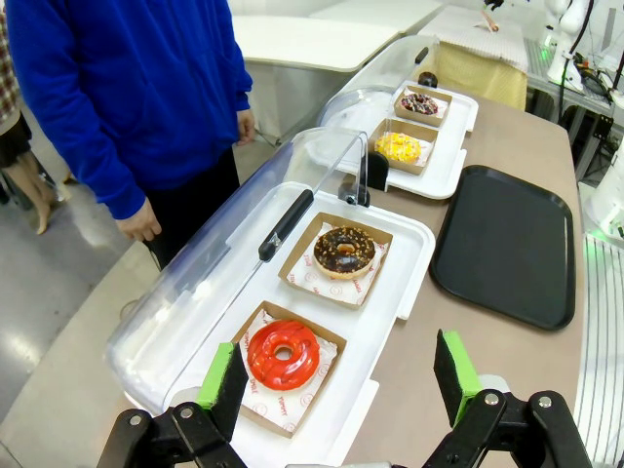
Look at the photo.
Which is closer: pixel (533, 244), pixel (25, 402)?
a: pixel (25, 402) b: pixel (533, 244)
b
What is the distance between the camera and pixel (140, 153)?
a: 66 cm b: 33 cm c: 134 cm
a
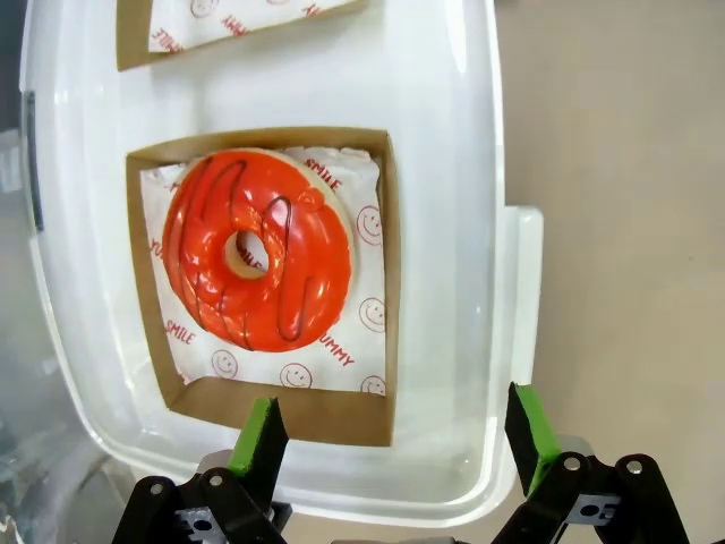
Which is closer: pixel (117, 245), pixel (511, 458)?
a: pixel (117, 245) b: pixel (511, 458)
b
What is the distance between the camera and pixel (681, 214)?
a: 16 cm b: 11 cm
a
